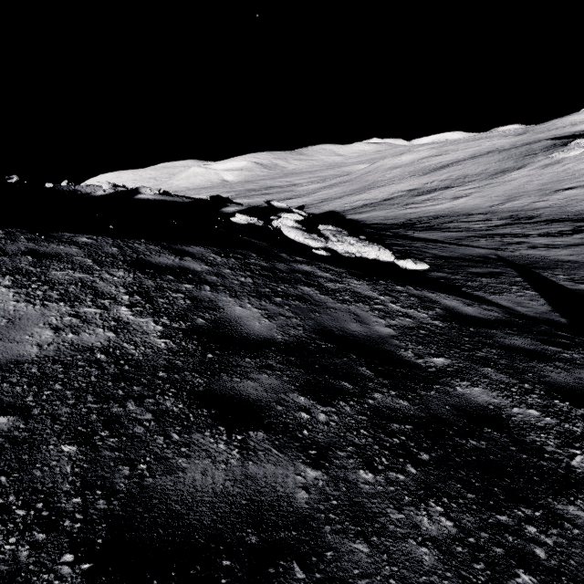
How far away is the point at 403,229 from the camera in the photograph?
62.5 feet

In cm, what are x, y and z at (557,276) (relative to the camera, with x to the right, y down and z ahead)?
(737, -42, 809)

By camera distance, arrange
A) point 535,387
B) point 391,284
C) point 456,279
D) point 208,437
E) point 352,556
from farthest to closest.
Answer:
point 456,279, point 391,284, point 535,387, point 208,437, point 352,556

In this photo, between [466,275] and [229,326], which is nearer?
[229,326]

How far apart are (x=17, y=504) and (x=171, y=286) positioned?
3046mm

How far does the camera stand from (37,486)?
163cm

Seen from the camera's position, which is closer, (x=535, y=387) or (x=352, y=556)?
(x=352, y=556)

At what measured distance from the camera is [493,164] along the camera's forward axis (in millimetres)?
37188

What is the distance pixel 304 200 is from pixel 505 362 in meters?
61.1

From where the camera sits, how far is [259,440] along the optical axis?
218 centimetres

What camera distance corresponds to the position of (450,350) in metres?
4.08

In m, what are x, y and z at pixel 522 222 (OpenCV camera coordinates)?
(12.99, -3.94, 16.47)

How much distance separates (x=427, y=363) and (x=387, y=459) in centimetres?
186

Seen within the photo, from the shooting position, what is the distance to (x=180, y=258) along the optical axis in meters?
5.46

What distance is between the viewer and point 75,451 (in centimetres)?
187

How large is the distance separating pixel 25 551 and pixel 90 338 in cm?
197

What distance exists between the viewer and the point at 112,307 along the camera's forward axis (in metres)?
3.57

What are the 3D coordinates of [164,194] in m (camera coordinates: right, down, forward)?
(-12.17, -9.29, 27.92)

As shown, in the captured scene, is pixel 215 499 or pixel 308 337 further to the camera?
pixel 308 337

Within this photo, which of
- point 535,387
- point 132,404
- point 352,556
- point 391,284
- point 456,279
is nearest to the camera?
point 352,556

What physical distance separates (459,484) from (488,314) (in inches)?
177

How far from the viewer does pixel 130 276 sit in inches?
172

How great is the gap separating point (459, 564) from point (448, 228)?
1959 cm
